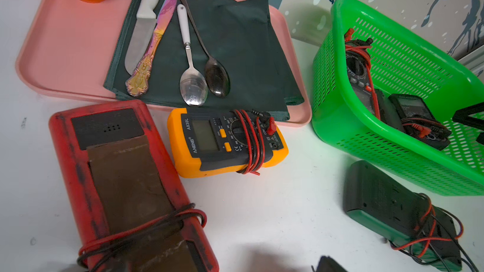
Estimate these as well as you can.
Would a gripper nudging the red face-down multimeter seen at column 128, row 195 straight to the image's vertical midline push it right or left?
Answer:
right
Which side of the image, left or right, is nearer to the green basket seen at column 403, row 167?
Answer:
right
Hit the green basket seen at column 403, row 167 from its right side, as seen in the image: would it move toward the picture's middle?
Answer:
yes
